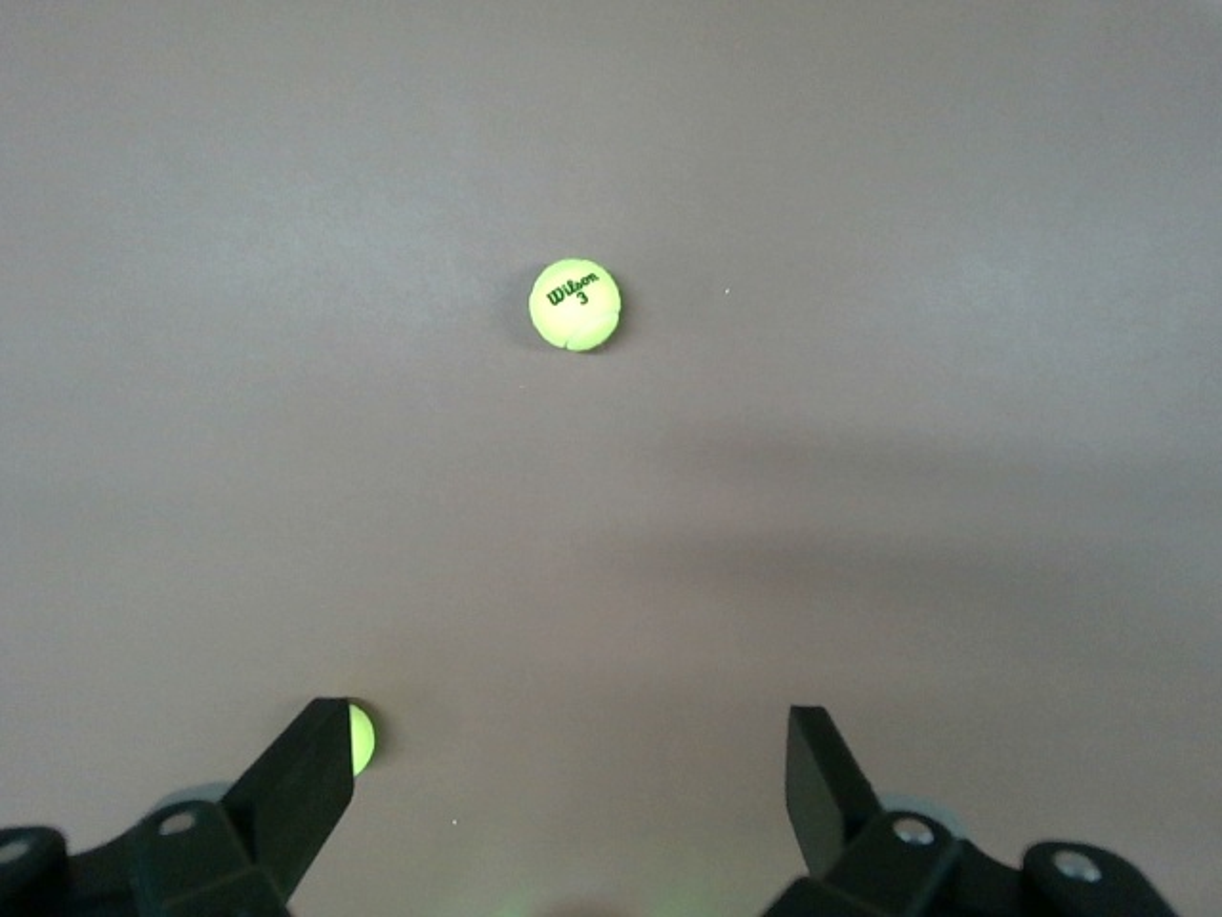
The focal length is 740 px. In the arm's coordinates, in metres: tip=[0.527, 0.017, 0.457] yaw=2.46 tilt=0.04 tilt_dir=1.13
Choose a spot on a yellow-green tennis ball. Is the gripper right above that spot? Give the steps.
Yellow-green tennis ball: pixel (575, 297)
Going straight down, the gripper lands at: (599, 469)
Error right in the picture ≈ -0.014 m
Error up in the picture ≈ 0.136 m
Picture right, in the arm's axes = (cos(yaw), sin(yaw)) = (cos(2.46), sin(2.46)) = (-0.777, 0.630)
Picture up, in the arm's axes = (-sin(yaw), cos(yaw)) = (-0.630, -0.777)
Move = error right × picture right + error up × picture up = -0.014 × (-0.777, 0.630) + 0.136 × (-0.630, -0.777) = (-0.075, -0.114) m
Target = tip + move = (0.527, 0.017) + (-0.075, -0.114) = (0.452, -0.097) m
Length of the move = √((-0.075)² + (-0.114)²) = 0.136 m
Lined up (within 0.02 m)? 0.136 ≥ 0.02, so no
